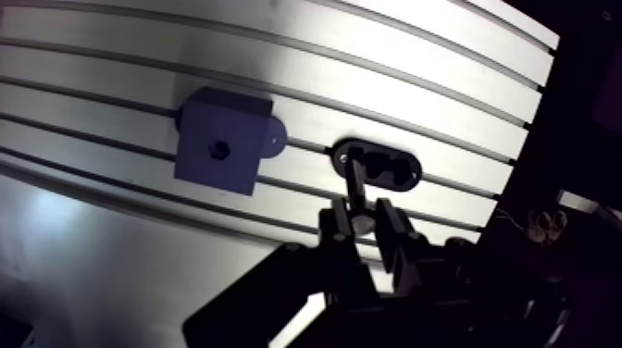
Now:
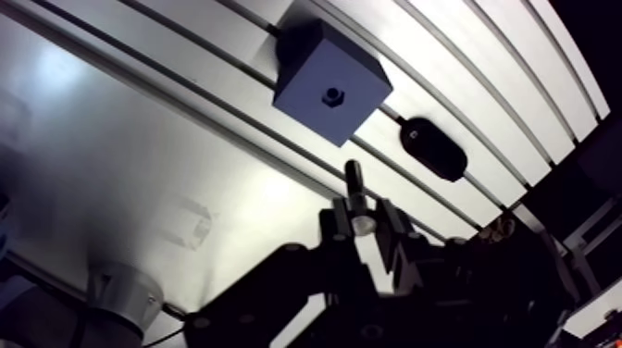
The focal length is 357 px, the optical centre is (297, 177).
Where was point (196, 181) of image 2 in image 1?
[169, 273]
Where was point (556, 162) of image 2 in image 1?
[530, 121]
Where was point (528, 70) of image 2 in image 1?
[440, 39]
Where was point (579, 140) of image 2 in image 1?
[543, 84]
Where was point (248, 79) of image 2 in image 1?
[171, 164]
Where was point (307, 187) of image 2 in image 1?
[269, 249]
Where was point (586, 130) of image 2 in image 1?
[544, 70]
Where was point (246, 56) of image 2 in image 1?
[159, 144]
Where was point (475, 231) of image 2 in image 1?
[475, 233]
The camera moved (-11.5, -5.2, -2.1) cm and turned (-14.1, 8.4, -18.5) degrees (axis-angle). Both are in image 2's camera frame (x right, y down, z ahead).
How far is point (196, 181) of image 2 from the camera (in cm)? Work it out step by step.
In image 1: (169, 273)
Lens distortion: too large to triangulate
Depth ≈ 42.6 cm
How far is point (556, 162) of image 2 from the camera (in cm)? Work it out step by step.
In image 1: (530, 121)
Lens distortion: too large to triangulate
Depth ≈ 40.5 cm
